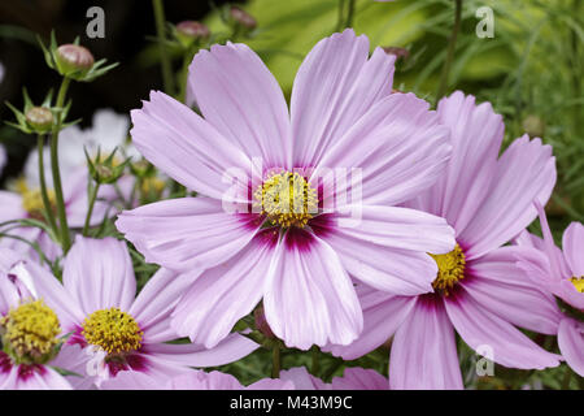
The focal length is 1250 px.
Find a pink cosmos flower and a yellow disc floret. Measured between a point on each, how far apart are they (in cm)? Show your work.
Pink cosmos flower: at (278, 215), depth ≈ 29.2 cm
Yellow disc floret: at (287, 199), depth ≈ 28.8 cm
Difference across the image ≈ 0.4 cm
Depth difference = 29.2 - 28.8 = 0.4 cm
Straight-line distance = sqrt(difference across the image^2 + depth difference^2) = sqrt(0.4^2 + 0.4^2) = 0.6 cm
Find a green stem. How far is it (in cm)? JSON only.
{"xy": [56, 169], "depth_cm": 32.4}
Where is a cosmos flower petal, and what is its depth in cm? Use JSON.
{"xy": [187, 232], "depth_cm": 27.5}
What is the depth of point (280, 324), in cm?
26.1
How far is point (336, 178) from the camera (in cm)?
28.9
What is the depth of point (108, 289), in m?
0.308
